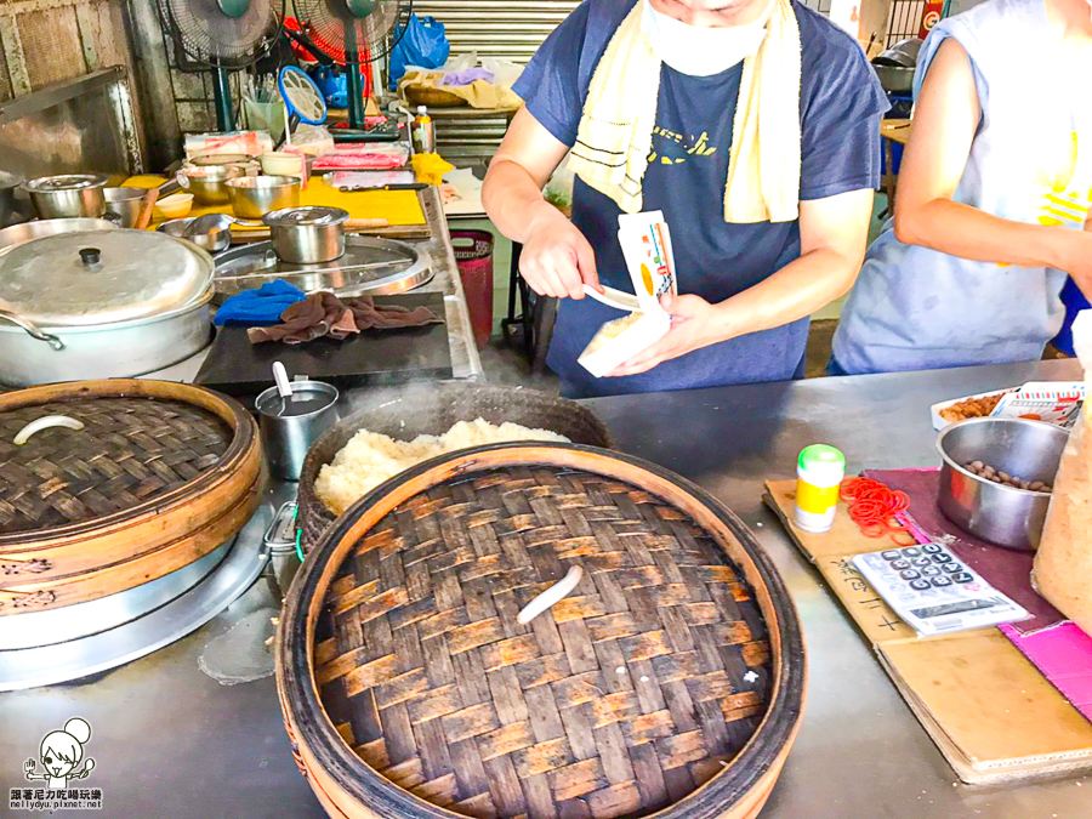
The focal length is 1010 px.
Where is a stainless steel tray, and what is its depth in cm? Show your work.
Position in the image: (336, 274)
Endpoints: (215, 274), (431, 267)
Size in pixels = √((431 - 215)² + (274 - 267)²) = 216 px
Physical size ≈ 38.9 cm
Depth = focal length · physical size / size in pixels = 1010 · 38.9 / 216 = 181.9 cm
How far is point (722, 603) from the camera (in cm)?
83.0
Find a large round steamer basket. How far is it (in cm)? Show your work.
Position in the image: (437, 420)
Endpoints: (303, 461), (583, 405)
Size in pixels = √((583 - 303)² + (461 - 405)²) = 286 px
Physical size ≈ 32.0 cm
Depth = focal length · physical size / size in pixels = 1010 · 32.0 / 286 = 113.0 cm
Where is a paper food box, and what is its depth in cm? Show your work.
Position in the image: (647, 290)
Endpoints: (601, 377), (661, 212)
Size in pixels = √((661 - 601)² + (377 - 212)²) = 176 px
Physical size ≈ 20.2 cm
Depth = focal length · physical size / size in pixels = 1010 · 20.2 / 176 = 115.9 cm
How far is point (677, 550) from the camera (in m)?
0.86
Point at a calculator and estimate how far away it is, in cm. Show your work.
Position in the image: (936, 590)
Endpoints: (853, 559), (1022, 619)
Size in pixels = √((1022 - 853)² + (619 - 559)²) = 179 px
Physical size ≈ 17.9 cm
Depth = focal length · physical size / size in pixels = 1010 · 17.9 / 179 = 101.0 cm
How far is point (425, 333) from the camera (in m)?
1.47
